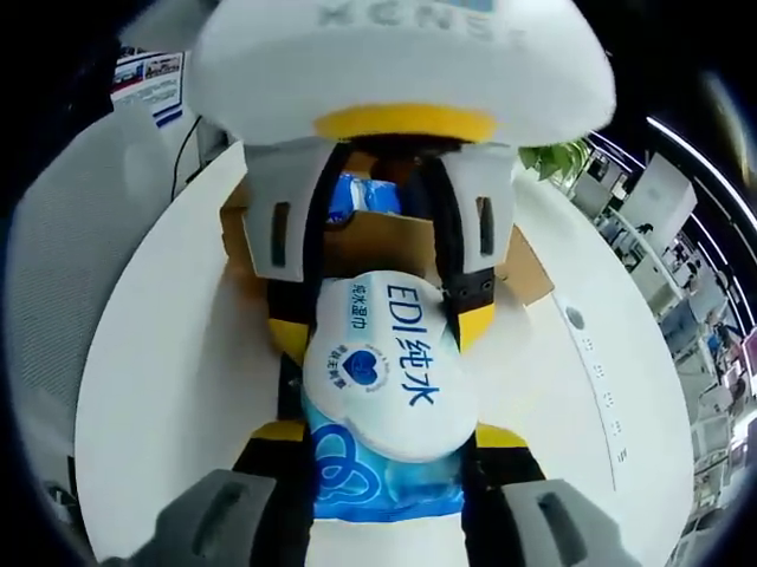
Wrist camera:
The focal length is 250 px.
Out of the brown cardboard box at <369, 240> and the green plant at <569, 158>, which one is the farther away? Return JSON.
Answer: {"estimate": "green plant"}
